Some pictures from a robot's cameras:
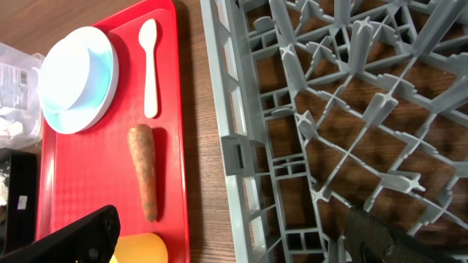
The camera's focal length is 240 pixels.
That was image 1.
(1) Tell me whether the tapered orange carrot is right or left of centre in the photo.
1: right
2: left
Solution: 2
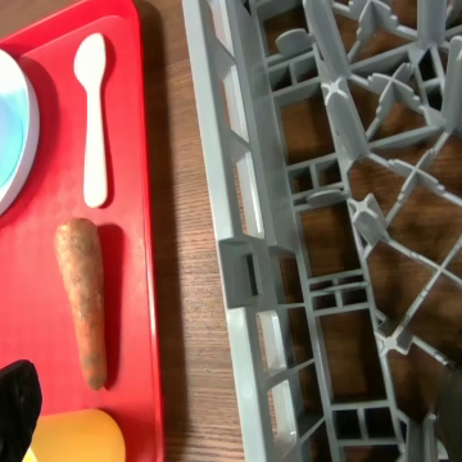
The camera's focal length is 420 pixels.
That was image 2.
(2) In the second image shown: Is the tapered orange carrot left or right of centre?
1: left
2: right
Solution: 1
